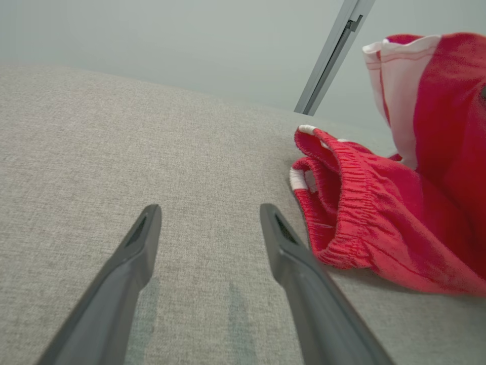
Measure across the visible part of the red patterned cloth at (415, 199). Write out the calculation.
Physical size ≈ 16.9 cm
Opposite edges: (415, 36), (415, 289)
Apparent size = 289 - 36 = 253 px
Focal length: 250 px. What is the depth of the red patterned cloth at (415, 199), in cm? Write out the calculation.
Distance = focal length * physical size / apparent size = 250 * 16.9 / 253 = 16.7 cm
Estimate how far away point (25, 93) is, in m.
0.257
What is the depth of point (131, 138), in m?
0.228
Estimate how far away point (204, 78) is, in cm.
61.5
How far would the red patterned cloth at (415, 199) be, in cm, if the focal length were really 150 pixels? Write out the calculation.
Distance = focal length * physical size / apparent size = 150 * 16.9 / 253 = 10.0 cm
